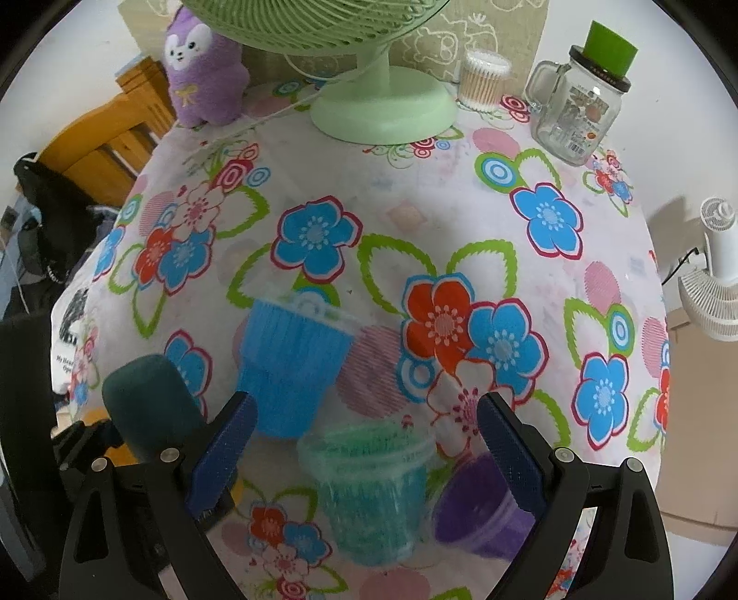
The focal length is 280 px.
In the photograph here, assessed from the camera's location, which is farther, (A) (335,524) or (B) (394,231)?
(B) (394,231)

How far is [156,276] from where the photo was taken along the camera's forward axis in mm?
233

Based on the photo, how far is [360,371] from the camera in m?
0.197

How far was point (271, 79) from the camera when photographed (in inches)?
12.50

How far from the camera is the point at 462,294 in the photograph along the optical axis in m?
0.207

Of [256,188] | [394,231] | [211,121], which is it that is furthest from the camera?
[211,121]

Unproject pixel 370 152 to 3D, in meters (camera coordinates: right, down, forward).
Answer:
(0.003, -0.163, 0.251)

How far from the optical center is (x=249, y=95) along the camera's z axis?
30.9 cm

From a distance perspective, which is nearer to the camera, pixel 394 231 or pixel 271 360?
pixel 271 360

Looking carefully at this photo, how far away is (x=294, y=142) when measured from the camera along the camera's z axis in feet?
0.868

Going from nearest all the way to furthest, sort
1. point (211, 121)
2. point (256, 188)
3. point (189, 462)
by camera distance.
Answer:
1. point (189, 462)
2. point (256, 188)
3. point (211, 121)

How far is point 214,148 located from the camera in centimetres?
27.7

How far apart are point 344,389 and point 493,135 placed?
307mm

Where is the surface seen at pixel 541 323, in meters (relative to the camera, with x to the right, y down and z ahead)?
(0.139, 0.007, 0.196)

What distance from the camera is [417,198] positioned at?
0.232 m

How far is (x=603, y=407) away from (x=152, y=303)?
432mm

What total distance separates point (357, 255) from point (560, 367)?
18.7 cm

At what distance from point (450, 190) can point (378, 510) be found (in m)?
0.250

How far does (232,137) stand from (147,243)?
168mm

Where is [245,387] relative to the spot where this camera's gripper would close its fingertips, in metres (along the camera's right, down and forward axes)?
(-0.071, 0.005, 0.019)

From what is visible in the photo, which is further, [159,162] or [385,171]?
[159,162]

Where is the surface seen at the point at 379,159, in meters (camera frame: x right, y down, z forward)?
(0.012, -0.153, 0.248)

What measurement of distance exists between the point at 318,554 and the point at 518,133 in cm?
46.9

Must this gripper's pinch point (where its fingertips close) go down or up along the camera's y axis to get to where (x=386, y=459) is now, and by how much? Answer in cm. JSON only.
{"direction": "down", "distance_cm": 3.0}

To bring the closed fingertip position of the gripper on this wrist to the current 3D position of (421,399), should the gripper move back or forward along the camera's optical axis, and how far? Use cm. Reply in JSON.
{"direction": "forward", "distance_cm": 5.9}

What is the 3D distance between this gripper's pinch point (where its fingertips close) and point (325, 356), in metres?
0.035

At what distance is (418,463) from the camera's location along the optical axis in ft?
0.416
